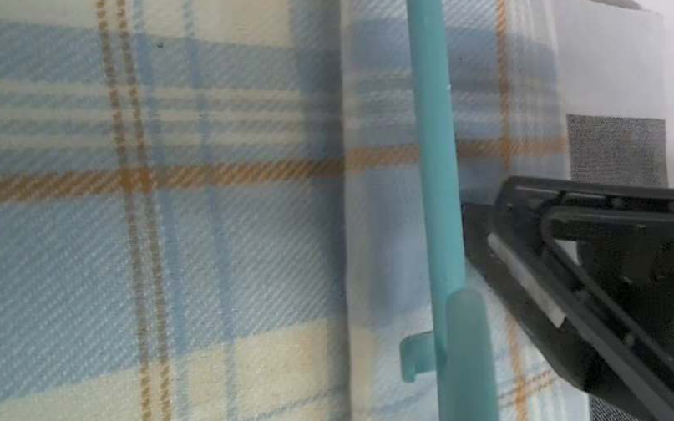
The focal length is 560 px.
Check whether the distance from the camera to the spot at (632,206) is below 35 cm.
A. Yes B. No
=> A
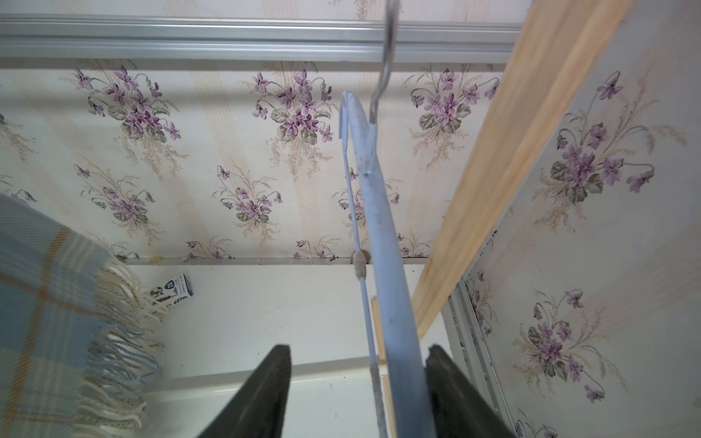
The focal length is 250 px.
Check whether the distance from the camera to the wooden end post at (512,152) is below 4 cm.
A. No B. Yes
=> A
